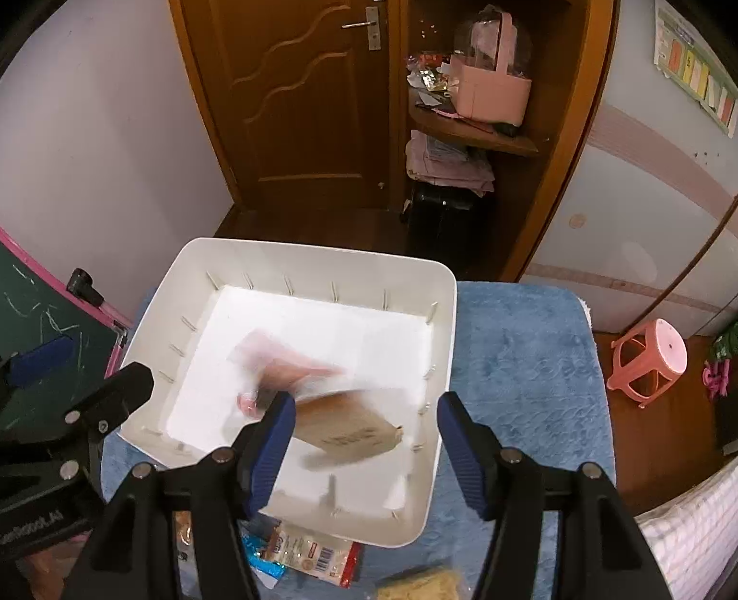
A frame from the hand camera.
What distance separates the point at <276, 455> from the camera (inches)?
About 3.4 inches from the camera.

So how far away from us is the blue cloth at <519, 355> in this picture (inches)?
12.0 inches from the camera.

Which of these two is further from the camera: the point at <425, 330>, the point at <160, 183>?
The point at <160, 183> is more distant.

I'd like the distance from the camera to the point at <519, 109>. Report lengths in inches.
It's 21.2 inches away.

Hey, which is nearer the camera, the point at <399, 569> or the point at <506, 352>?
The point at <399, 569> is nearer.

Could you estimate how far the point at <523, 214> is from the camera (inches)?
Around 25.6 inches.

